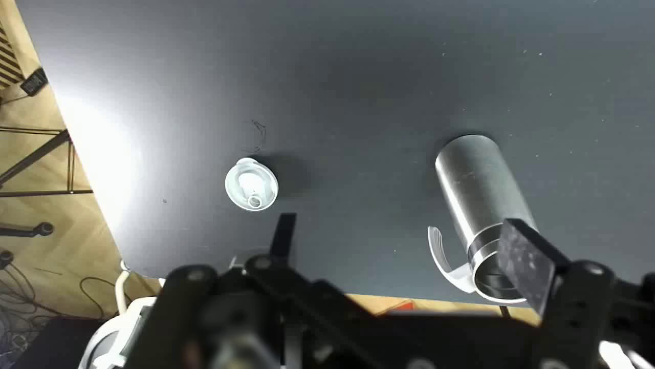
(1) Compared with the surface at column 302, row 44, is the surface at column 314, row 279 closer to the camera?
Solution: no
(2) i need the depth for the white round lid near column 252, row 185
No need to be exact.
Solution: about 62 cm
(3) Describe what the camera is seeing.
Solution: A dark tabletop with a small round white item and a silver metal mug-like container with a handle, seen past black gripper parts, with a wooden floor and cables off to the side.
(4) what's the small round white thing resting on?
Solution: the dark tabletop
